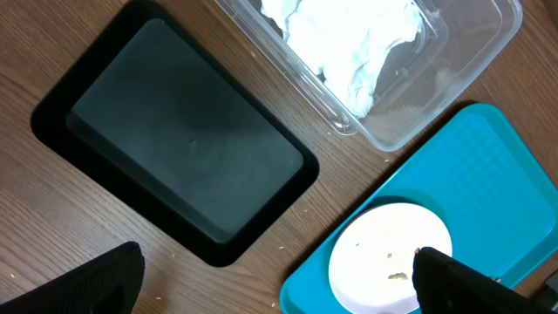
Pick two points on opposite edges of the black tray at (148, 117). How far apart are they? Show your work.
Actual span ~ 29.5 cm
Opposite edges: (82, 56), (263, 231)
Span in pixels = sqrt((263 - 82)**2 + (231 - 56)**2) = 252 px
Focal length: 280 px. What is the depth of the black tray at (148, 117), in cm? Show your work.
Depth = focal length * actual span / span in pixels = 280 * 29.5 / 252 = 32.8 cm
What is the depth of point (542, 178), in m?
0.426
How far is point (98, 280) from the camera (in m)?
0.072
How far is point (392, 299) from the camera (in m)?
0.437
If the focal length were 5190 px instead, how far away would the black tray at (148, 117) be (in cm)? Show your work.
Depth = focal length * actual span / span in pixels = 5190 * 29.5 / 252 = 607.6 cm
